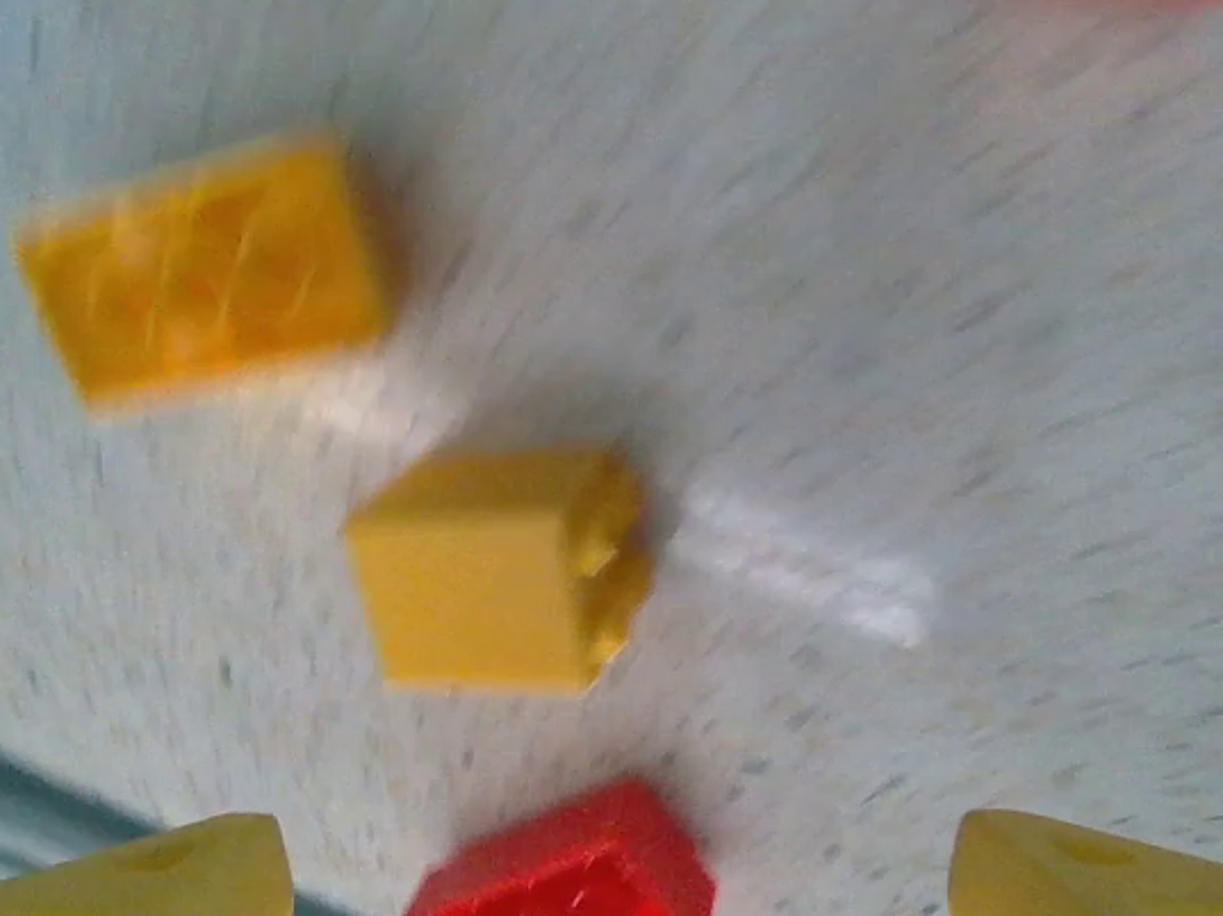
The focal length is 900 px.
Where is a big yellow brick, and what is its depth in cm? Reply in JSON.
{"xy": [502, 566], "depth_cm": 13.9}
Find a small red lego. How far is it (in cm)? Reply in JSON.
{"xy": [588, 896], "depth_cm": 17.8}
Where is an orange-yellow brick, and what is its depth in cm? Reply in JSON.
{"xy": [233, 263], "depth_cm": 14.1}
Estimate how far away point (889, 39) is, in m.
0.123
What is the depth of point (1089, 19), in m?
0.116
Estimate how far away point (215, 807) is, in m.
0.234
